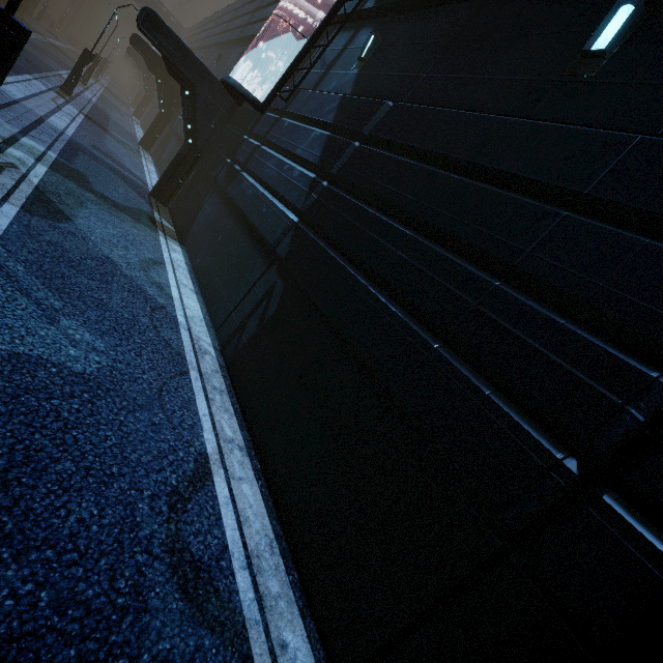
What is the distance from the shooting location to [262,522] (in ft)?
13.6

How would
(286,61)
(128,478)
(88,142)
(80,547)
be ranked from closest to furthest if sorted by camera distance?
1. (80,547)
2. (128,478)
3. (286,61)
4. (88,142)

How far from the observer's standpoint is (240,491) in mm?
4297

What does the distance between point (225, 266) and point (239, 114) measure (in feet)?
24.2

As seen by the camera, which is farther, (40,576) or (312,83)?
(312,83)

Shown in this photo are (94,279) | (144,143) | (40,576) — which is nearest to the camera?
(40,576)

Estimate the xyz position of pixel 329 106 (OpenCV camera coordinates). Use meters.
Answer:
(-0.04, -5.27, 7.75)

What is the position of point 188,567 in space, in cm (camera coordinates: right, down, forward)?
(-134, 221, 310)

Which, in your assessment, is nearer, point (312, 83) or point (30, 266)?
point (30, 266)

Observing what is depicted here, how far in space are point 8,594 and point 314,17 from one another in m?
15.3

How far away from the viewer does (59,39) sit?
1788 inches

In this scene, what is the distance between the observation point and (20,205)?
5.93m

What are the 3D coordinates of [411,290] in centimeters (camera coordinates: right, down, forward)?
(102, -52, 421)

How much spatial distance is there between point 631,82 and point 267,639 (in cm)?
694

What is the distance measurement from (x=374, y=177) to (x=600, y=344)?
421 cm

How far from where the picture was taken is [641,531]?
224cm

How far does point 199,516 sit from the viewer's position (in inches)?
142

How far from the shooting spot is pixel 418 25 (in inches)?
280

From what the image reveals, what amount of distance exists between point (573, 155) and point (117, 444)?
5.82 m

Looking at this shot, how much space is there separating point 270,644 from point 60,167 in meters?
11.3

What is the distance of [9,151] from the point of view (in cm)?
742

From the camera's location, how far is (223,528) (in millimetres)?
3686

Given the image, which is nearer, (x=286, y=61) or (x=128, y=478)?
(x=128, y=478)
